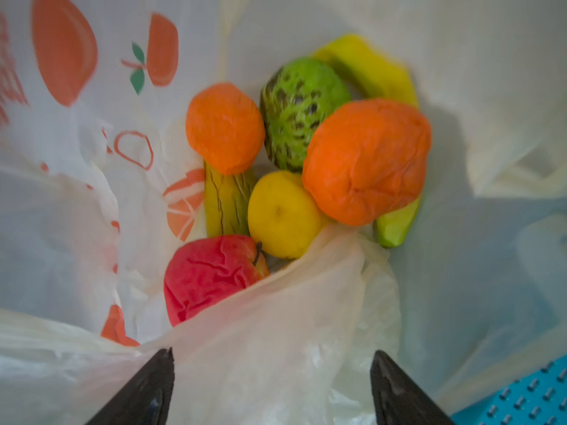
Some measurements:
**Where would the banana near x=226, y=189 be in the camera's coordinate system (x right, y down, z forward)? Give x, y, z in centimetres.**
(-4.0, -2.7, 19.7)

